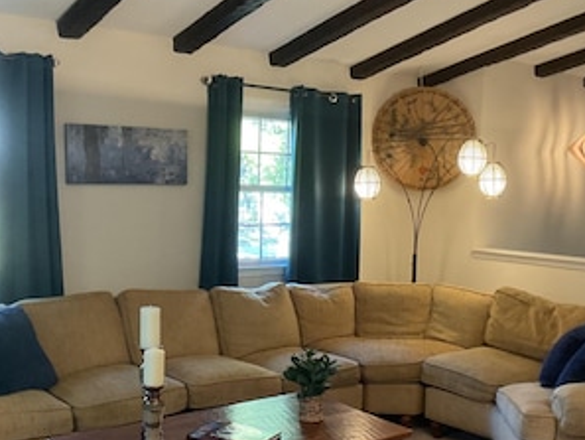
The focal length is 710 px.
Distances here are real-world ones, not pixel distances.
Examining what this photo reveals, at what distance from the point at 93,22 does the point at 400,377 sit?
2660 mm

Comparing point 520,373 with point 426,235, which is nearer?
point 520,373

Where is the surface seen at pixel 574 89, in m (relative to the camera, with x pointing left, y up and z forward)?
(-2.52, 1.15, 6.47)

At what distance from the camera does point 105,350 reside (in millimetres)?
3917

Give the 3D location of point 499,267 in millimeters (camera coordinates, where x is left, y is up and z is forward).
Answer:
(-1564, -364, 5352)

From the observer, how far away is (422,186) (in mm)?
5641

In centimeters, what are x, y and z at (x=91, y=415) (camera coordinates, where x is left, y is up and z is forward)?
(93, -91, 328)

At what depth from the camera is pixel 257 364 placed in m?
4.20

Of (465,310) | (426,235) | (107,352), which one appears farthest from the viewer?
(426,235)

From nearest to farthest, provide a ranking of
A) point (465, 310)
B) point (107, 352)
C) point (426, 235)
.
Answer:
point (107, 352) < point (465, 310) < point (426, 235)

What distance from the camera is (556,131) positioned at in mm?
6317

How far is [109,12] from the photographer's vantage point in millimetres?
4118

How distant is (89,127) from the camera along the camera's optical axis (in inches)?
171

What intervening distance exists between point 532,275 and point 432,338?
932 mm

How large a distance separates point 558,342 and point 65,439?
2508 millimetres

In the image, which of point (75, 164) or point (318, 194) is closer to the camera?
point (75, 164)

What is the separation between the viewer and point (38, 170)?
403cm

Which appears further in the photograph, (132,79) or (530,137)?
(530,137)

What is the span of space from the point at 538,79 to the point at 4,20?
4.20m

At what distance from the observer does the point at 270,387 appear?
3906 mm

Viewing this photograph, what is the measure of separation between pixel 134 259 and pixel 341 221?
1532 millimetres

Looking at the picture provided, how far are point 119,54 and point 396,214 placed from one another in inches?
96.2

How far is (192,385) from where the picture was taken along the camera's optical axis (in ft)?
11.9
